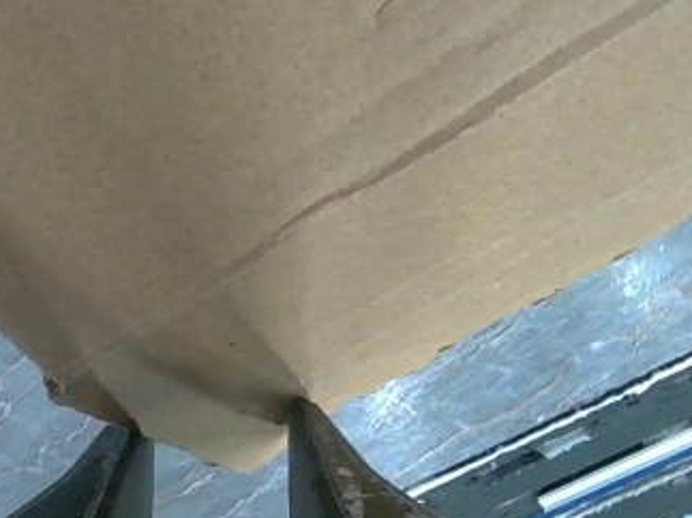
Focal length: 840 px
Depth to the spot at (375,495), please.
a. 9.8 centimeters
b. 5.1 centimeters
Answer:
a
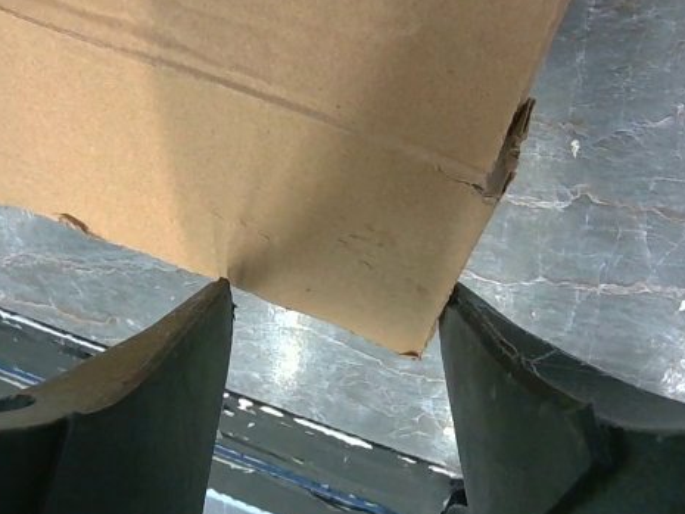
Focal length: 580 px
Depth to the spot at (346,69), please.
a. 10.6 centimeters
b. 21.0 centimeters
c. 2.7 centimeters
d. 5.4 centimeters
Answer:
a
